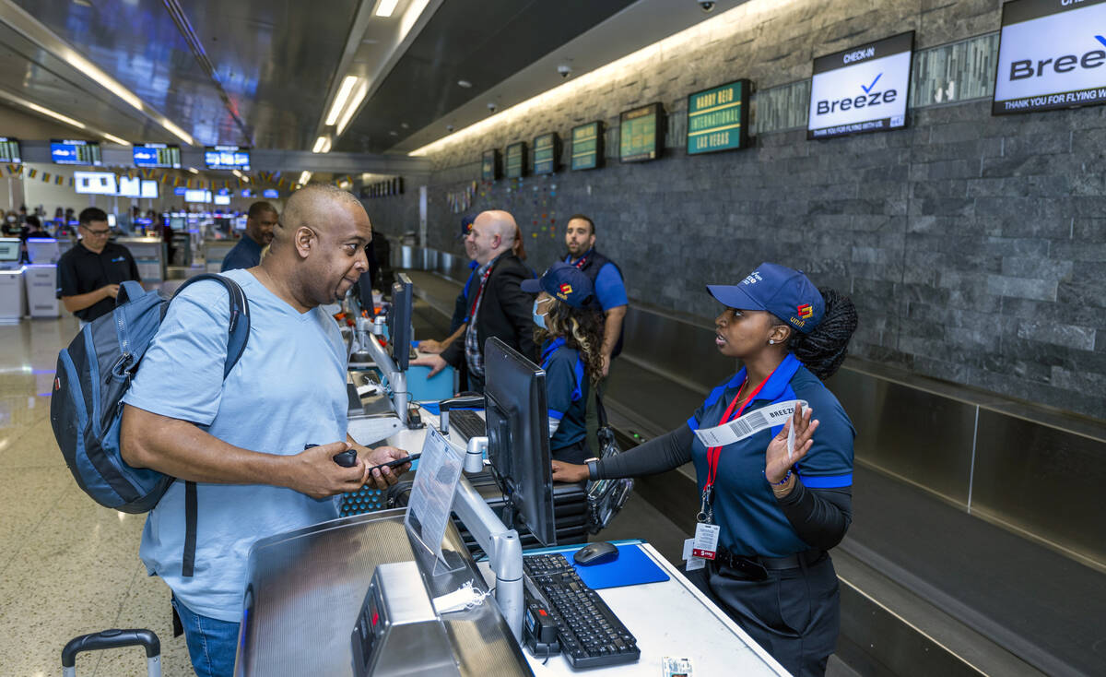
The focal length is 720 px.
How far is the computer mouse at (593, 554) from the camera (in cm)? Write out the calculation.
Edge pixels: (573, 557), (618, 550)
Real size: about 11.2 cm
Size in the image = sqrt((618 - 573)^2 + (557 - 550)^2) = 46 px
Distance = focal length * real size / size in the image = 720 * 11.2 / 46 = 175.3 cm
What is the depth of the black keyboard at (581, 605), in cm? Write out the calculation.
Edge pixels: (524, 556), (616, 665)
Real size: about 28.5 cm
Size in the image = sqrt((616 - 524)^2 + (665 - 556)^2) = 143 px
Distance = focal length * real size / size in the image = 720 * 28.5 / 143 = 143.5 cm
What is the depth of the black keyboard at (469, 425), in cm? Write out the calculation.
Edge pixels: (450, 423), (485, 423)
Real size: about 14.3 cm
Size in the image = 485 - 450 = 35 px
Distance = focal length * real size / size in the image = 720 * 14.3 / 35 = 294.2 cm
